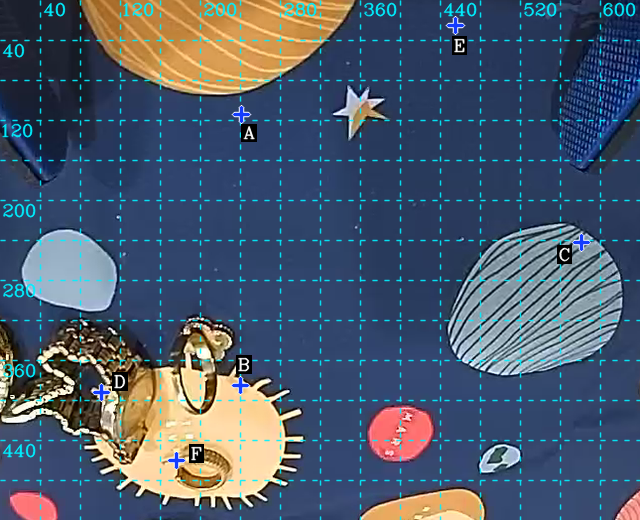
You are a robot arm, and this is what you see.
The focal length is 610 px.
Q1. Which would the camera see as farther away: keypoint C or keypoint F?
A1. Keypoint F is the farther one.

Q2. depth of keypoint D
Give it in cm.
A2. Around 16.0 cm.

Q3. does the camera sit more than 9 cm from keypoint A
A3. yes

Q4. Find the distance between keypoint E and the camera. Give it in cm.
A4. Depth: 11.3 cm.

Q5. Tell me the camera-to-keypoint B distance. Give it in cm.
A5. Close to 16.4 cm.

